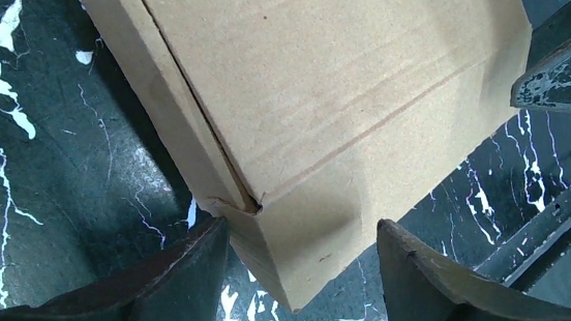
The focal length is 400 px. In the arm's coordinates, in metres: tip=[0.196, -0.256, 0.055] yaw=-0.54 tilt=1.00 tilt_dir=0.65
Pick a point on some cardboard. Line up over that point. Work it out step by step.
Cardboard: pixel (317, 68)
Where the gripper would land: (300, 227)
Offset right in the image ≈ -0.003 m
Offset up in the image ≈ 0.055 m
Image right, in the arm's axes = (cos(yaw), sin(yaw)) = (cos(-0.54), sin(-0.54)) = (0.858, -0.514)
Image up, in the arm's axes = (-sin(yaw), cos(yaw)) = (0.514, 0.858)
Move = offset right × image right + offset up × image up = -0.003 × (0.858, -0.514) + 0.055 × (0.514, 0.858) = (0.026, 0.049) m
Target = tip + move = (0.196, -0.256) + (0.026, 0.049) = (0.222, -0.207) m
Length of the move = √(0.026² + 0.049²) = 0.055 m
Lined up already (within 0.02 m)? 0.055 ≥ 0.02, so no
